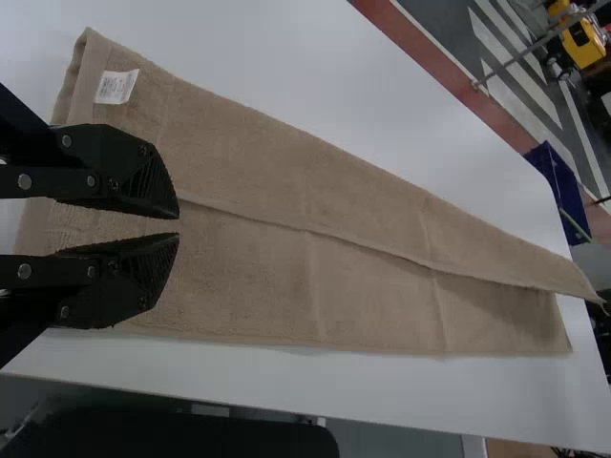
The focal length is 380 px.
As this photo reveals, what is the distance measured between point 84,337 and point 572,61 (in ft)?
26.287

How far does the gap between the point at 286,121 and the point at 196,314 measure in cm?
23.2

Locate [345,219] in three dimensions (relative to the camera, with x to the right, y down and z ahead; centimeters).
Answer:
(4.3, -0.6, 39.9)

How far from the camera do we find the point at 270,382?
286 millimetres

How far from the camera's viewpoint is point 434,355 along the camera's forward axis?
16.29 inches

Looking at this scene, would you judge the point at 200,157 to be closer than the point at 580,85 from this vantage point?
Yes

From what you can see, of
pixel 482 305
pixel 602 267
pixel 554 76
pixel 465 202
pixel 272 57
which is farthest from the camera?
pixel 554 76

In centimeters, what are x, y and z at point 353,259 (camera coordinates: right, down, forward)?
(5.0, 3.5, 38.7)

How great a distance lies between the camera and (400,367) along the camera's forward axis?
0.379 m

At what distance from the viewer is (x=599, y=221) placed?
470.5 cm

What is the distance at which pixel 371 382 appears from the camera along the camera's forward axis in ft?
1.143

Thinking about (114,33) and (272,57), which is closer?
(114,33)

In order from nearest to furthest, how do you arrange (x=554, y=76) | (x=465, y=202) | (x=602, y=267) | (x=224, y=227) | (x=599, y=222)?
(x=224, y=227) < (x=465, y=202) < (x=602, y=267) < (x=599, y=222) < (x=554, y=76)

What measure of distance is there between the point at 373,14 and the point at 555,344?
2.635m

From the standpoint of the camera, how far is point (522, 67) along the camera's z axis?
5053mm

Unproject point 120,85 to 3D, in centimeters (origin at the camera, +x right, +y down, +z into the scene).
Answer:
(-14.2, -10.8, 28.7)

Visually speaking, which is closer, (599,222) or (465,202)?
(465,202)

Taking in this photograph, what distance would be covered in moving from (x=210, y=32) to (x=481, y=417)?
1.706 feet

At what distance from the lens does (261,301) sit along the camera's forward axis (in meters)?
0.301

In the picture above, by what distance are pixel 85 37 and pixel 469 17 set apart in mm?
4963

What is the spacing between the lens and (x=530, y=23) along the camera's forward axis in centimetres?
633.1

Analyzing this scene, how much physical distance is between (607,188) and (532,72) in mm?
2179

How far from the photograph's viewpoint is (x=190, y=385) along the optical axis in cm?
24.9
